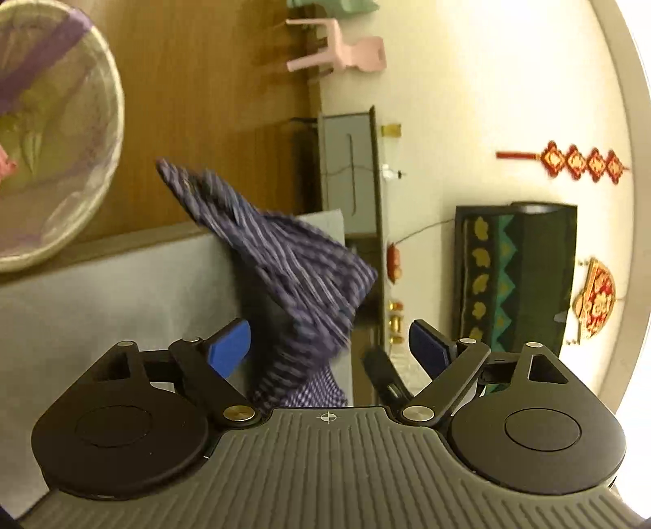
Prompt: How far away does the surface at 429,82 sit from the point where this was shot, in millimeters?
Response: Maybe 1590 mm.

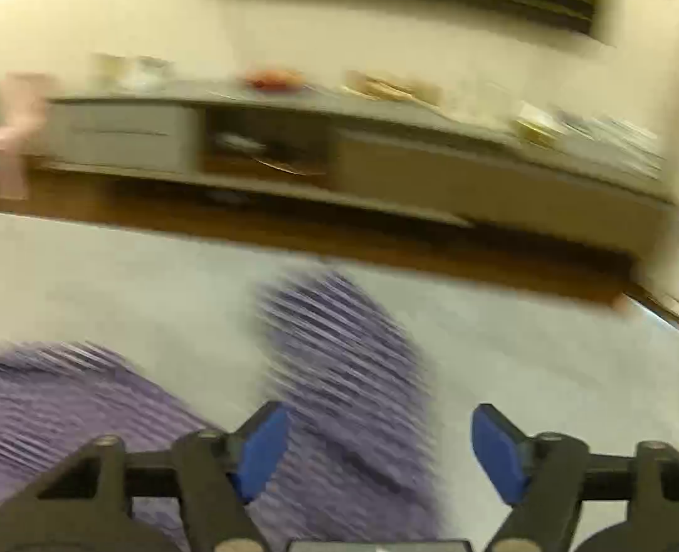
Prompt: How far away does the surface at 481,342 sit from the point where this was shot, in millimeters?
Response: Maybe 416 mm.

